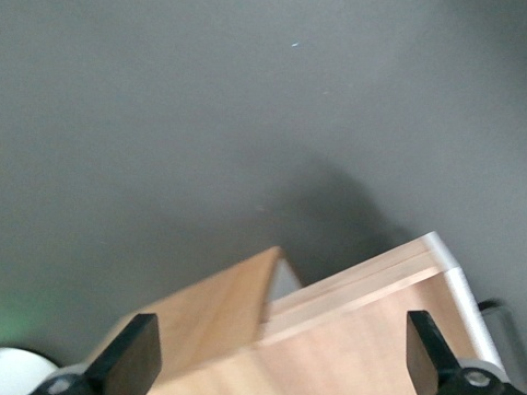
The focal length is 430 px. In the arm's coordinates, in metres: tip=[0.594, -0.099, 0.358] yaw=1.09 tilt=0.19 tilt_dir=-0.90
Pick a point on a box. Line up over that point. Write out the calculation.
Box: at (288, 373)
Going straight down, the gripper lands at: (326, 152)
Offset right in the picture: about -0.038 m
Offset up in the picture: about -0.218 m
Picture right, in the arm's axes = (cos(yaw), sin(yaw)) = (cos(1.09), sin(1.09)) = (0.462, 0.887)
Picture up, in the arm's axes = (-sin(yaw), cos(yaw)) = (-0.887, 0.462)
Move = offset right * picture right + offset up * picture up = -0.038 * (0.462, 0.887) + (-0.218) * (-0.887, 0.462) = (0.176, -0.134) m
Target = tip + move = (0.594, -0.099) + (0.176, -0.134) = (0.770, -0.233) m
Distance to move = sqrt(0.176^2 + (-0.134)^2) = 0.221 m
Lined up before moving (within 0.02 m)? 0.221 >= 0.02, so no
